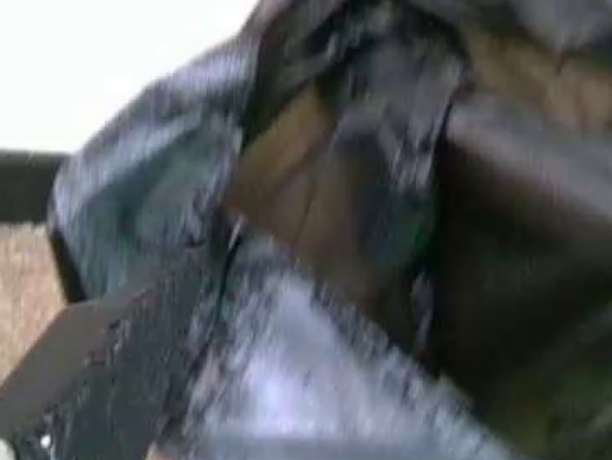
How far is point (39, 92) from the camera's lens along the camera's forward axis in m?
0.456

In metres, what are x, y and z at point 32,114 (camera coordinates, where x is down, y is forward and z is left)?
(-0.067, 0.462, 0.213)

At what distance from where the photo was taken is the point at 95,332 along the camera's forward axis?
96 mm

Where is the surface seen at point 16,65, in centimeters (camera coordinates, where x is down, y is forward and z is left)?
(-9.2, 44.1, 21.5)

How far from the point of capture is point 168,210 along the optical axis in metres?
0.166

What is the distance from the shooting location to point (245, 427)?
171mm

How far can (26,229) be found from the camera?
48.6 cm

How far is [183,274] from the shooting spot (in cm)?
12.2

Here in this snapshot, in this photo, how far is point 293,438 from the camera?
0.166 meters

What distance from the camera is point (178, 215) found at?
16.7 cm
